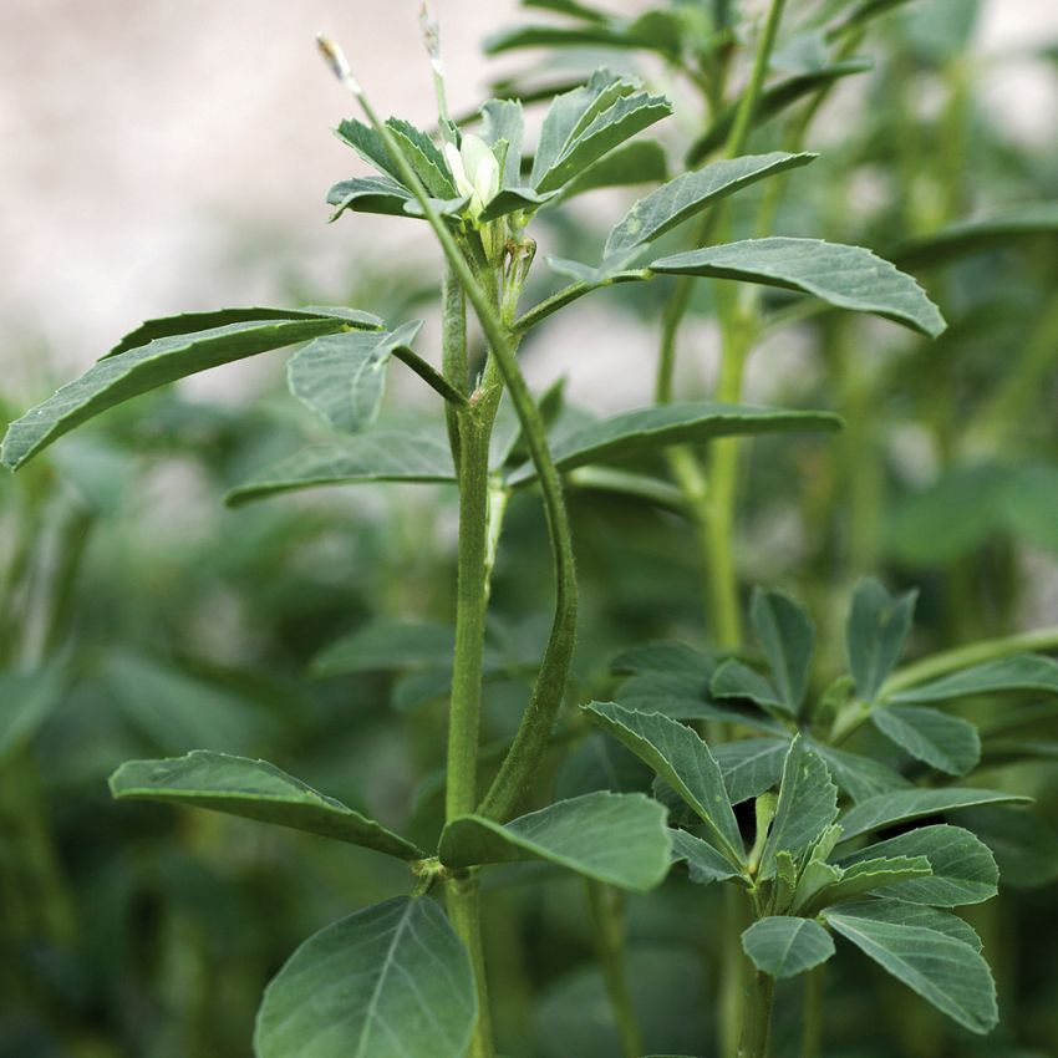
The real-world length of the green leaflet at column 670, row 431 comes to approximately 32 mm.
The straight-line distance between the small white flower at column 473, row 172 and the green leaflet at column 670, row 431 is 33 mm.
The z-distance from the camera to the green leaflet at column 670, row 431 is 188 mm.
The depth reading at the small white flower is 172 mm.
